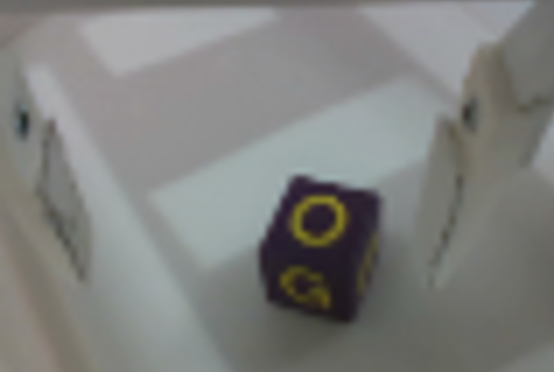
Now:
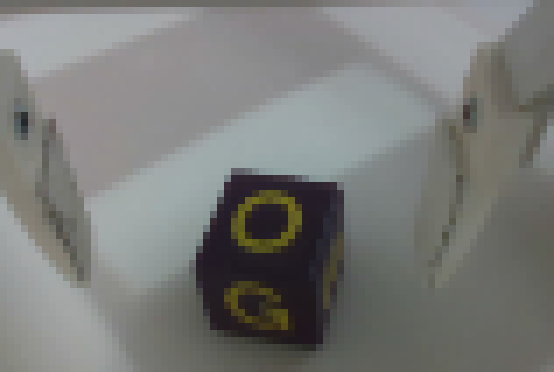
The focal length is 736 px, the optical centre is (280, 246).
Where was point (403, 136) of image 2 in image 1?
[438, 149]
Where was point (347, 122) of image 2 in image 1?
[391, 134]
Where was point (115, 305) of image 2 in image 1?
[191, 277]
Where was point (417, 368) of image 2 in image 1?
[432, 346]
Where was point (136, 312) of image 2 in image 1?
[207, 284]
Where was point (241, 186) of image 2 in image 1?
[302, 189]
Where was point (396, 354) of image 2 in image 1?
[416, 333]
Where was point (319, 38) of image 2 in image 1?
[372, 55]
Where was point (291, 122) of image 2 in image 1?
[343, 131]
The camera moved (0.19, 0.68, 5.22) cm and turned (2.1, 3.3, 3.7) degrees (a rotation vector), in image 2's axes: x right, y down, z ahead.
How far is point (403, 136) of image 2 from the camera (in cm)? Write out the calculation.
Same point in image 1: (438, 149)
Lens distortion: small
Without the rotation = (438, 149) rotated by (-2.1, -3.3, -3.7) degrees = (388, 169)
Shift in y = 169 - 136 = 33 px
Pixels from centre = 169 - 246 = -77 px
Depth = (focal length * move down - pixels from centre * move ahead) / shift = (736 * 0.68 - (-77) * 5.22) / 33 = (500.48 - (-401.94)) / 33 = 902.42 / 33 = 27.3 cm
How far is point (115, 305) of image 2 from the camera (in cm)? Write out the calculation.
Same point in image 1: (191, 277)
Lens distortion: small
Without the rotation = (191, 277) rotated by (-2.1, -3.3, -3.7) degrees = (150, 312)
Shift in x = 150 - 115 = 35 px
Pixels from centre = 150 - 280 = -130 px
Depth = (focal length * move right - pixels from centre * move ahead) / shift = (736 * 0.19 - (-130) * 5.22) / 35 = (139.84 - (-678.6)) / 35 = 818.44 / 35 = 23.4 cm
